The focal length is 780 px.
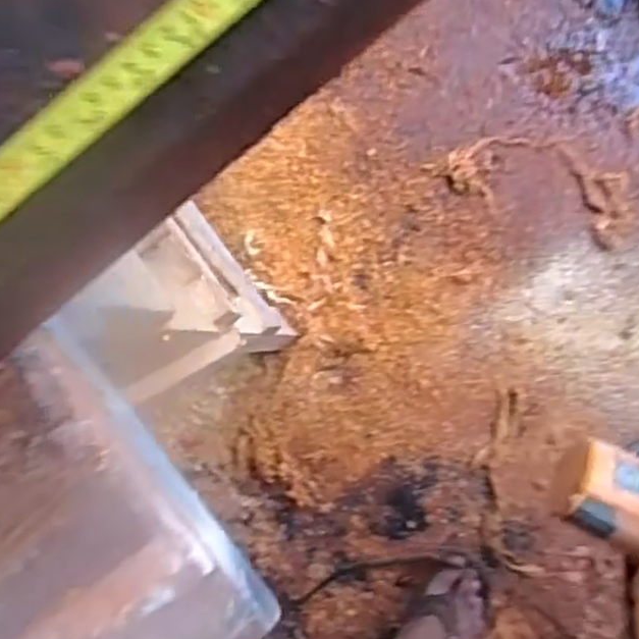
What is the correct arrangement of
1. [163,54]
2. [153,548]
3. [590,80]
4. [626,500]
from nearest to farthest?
[163,54], [153,548], [626,500], [590,80]

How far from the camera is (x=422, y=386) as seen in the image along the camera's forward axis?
1166mm

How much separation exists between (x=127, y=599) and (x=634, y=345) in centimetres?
92.4

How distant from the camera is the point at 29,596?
1.280ft

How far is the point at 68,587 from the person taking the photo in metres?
0.388

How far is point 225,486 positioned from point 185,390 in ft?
0.527

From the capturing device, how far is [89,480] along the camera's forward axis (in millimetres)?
383

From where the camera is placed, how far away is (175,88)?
31.1cm

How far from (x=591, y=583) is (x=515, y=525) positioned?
144 millimetres

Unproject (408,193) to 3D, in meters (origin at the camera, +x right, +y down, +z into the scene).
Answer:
(0.138, -0.192, 1.181)

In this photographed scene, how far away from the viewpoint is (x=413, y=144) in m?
1.170

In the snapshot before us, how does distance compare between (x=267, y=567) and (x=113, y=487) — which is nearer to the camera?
(x=113, y=487)

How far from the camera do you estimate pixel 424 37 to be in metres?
1.197

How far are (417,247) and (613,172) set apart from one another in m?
0.315

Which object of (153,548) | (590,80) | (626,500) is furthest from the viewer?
(590,80)

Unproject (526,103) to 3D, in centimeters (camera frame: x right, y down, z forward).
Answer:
(31.8, -33.0, 116.9)

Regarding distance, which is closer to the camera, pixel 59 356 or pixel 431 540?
pixel 59 356

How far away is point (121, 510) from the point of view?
38.2cm

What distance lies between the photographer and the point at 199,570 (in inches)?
14.75

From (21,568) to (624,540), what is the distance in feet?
1.778

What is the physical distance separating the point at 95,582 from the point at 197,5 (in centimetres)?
26.7

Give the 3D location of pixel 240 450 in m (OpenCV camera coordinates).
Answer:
(-0.119, 0.204, 1.210)

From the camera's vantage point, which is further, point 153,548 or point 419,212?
point 419,212
